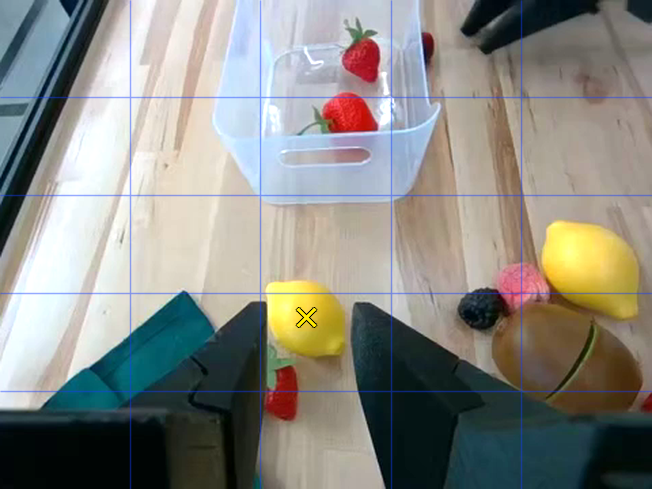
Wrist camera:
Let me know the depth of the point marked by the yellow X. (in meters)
0.260 m
